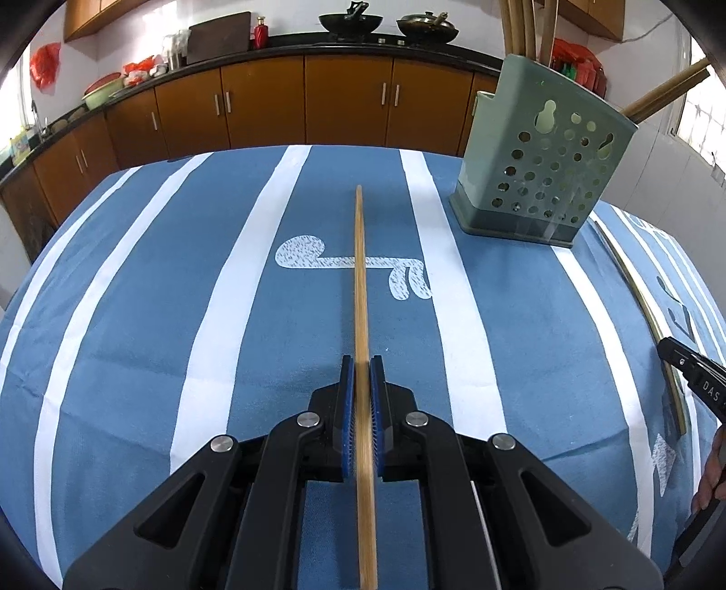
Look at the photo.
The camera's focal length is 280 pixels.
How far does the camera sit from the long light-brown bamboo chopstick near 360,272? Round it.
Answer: Maybe 6in.
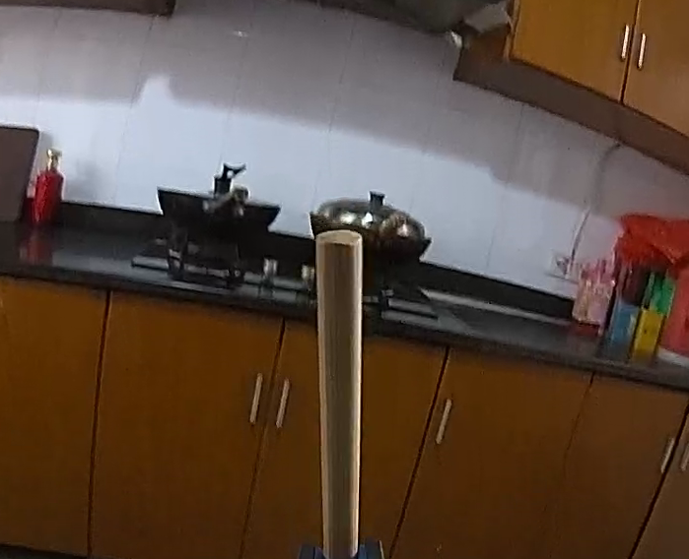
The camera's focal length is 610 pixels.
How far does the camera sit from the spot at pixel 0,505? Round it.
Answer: Maybe 47in.
